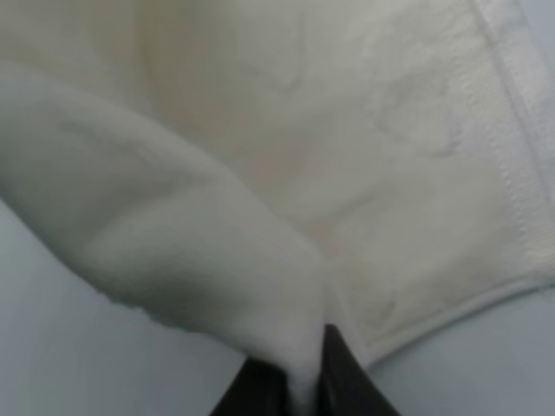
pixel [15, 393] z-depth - 200 mm
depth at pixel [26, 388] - 199 mm
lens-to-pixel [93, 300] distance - 199 mm
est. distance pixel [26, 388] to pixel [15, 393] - 5 mm
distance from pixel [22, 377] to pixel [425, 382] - 147 mm
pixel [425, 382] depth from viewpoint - 184 mm
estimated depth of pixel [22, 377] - 199 mm
